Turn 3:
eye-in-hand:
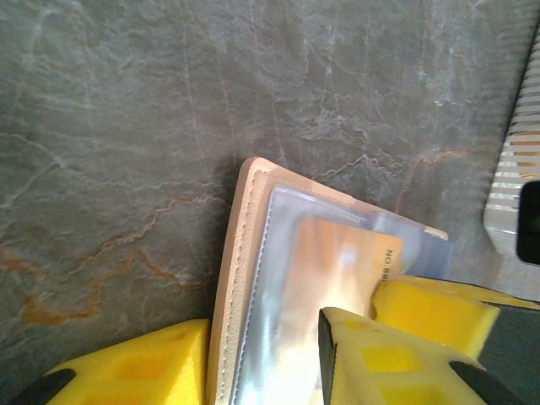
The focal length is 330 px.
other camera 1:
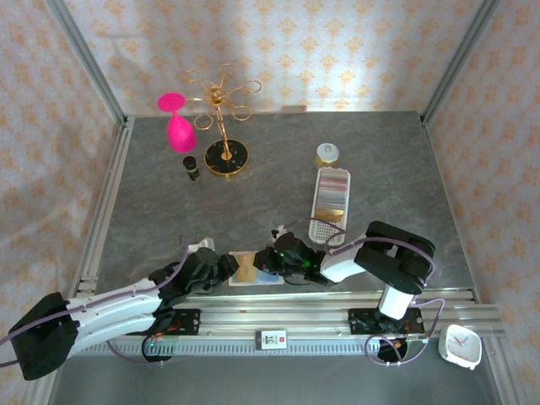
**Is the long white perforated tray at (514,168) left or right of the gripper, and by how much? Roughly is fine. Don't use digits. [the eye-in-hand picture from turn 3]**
Right: one hundred ninety-seven millimetres

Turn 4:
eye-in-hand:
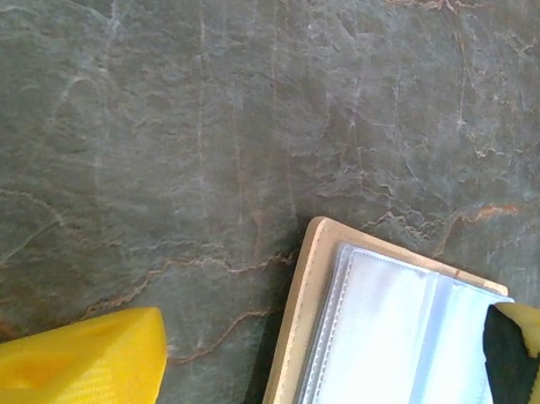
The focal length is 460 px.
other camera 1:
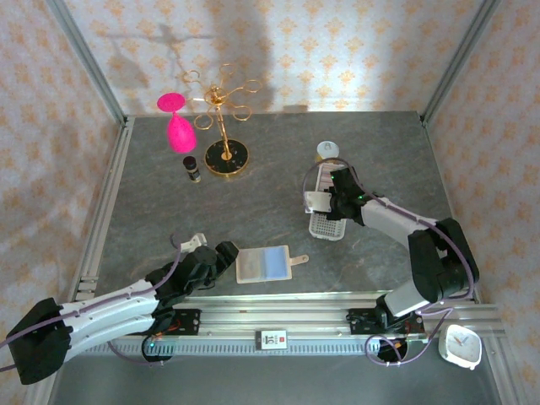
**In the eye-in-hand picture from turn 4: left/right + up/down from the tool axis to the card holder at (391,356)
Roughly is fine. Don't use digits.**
Right: twenty-four millimetres and down: fifty-five millimetres

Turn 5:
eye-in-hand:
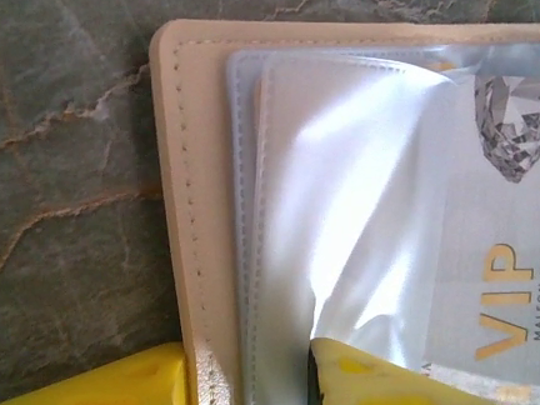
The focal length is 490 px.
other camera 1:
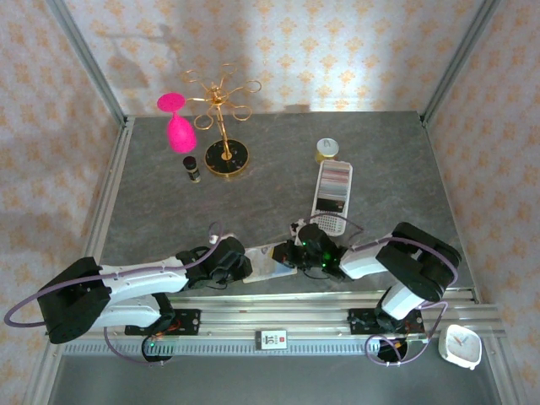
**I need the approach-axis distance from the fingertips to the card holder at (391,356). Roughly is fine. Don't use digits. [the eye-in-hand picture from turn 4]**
Forty-one millimetres

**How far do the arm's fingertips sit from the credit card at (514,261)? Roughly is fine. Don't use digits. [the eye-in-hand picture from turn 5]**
Sixty-five millimetres

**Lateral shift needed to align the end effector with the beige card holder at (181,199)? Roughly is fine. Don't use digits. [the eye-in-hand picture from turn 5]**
Left: twelve millimetres

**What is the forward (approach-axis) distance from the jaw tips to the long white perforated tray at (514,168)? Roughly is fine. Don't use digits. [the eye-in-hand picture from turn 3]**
One hundred eighty-five millimetres

